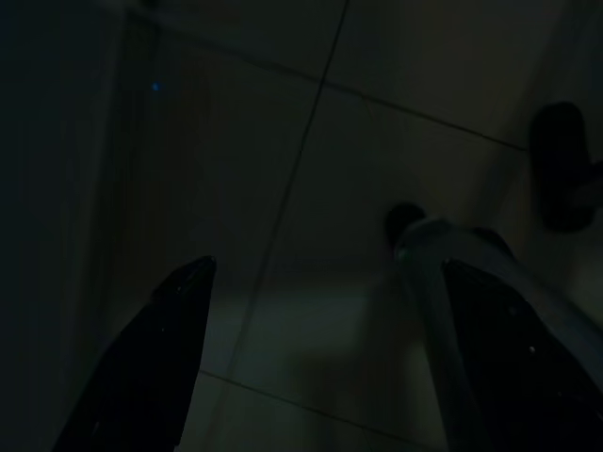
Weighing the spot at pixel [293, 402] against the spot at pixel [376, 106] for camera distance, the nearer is the spot at pixel [376, 106].
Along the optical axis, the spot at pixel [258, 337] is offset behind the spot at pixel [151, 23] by fourteen centimetres.
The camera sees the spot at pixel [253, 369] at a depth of seventy centimetres.
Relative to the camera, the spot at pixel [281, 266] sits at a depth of sixty-four centimetres.
